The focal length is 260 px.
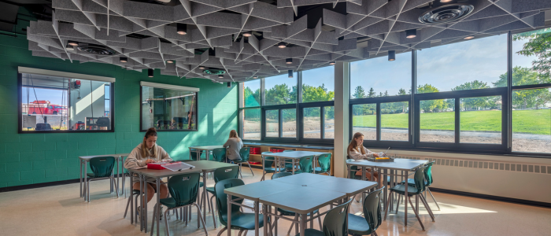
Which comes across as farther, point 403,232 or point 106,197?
point 106,197

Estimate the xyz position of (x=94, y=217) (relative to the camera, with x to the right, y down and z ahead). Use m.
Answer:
(-2.90, 1.59, 4.17)

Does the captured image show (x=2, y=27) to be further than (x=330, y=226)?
Yes

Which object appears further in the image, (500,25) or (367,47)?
(367,47)

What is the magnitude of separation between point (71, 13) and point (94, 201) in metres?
3.43

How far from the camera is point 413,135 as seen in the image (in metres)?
6.18

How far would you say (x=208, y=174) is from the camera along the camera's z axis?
314 inches

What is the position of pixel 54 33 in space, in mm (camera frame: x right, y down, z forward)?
(-3572, -1369, 4223)

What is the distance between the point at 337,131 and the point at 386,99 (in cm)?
149

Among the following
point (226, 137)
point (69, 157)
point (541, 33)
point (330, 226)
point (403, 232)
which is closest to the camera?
point (330, 226)

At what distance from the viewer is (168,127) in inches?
334

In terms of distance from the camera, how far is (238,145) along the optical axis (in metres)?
7.30

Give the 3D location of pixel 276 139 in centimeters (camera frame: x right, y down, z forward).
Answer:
(4, 77, 934)

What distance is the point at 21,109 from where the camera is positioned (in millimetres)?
5969

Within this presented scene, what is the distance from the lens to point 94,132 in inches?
273

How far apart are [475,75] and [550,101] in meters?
1.24

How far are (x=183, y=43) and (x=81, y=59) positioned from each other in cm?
294

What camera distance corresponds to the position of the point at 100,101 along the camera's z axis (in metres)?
7.08

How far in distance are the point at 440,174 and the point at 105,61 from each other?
316 inches

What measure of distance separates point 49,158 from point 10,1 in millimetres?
3912

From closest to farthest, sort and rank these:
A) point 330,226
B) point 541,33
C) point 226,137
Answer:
point 330,226
point 541,33
point 226,137

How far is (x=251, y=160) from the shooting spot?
948 centimetres

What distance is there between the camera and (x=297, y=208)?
208cm
